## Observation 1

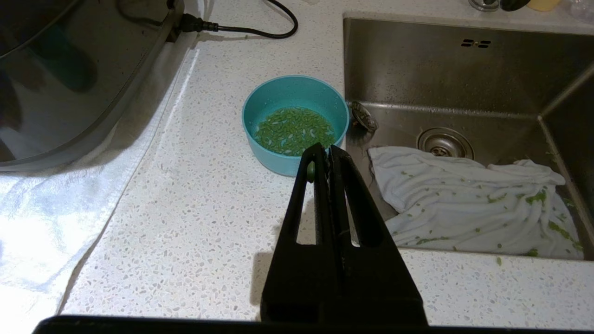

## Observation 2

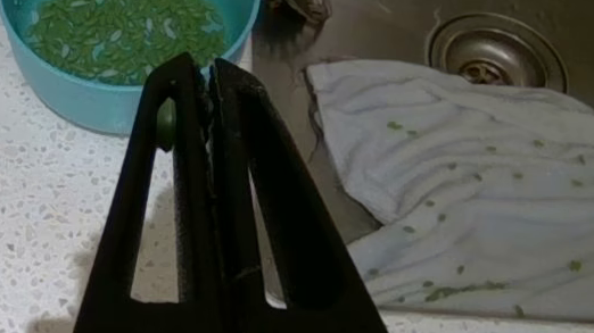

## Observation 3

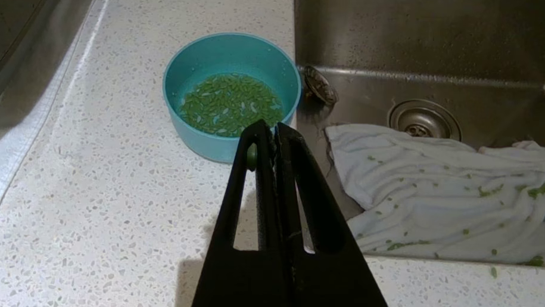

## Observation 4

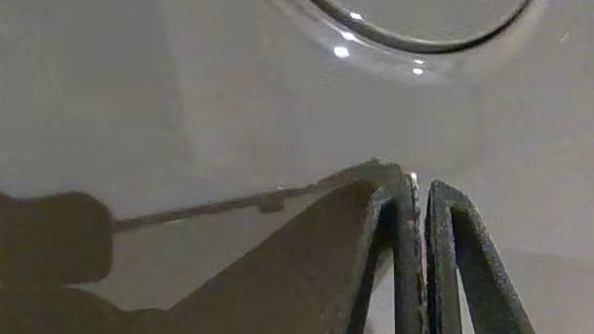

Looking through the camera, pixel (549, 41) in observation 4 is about 18.5 cm away.
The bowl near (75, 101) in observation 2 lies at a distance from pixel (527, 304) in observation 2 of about 35.7 cm.
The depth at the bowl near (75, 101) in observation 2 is 27.6 cm.
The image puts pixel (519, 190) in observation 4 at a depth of 17.7 cm.
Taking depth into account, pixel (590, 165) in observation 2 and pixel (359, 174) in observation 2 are 17.7 cm apart.
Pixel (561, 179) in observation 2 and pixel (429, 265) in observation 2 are 14.2 cm apart.
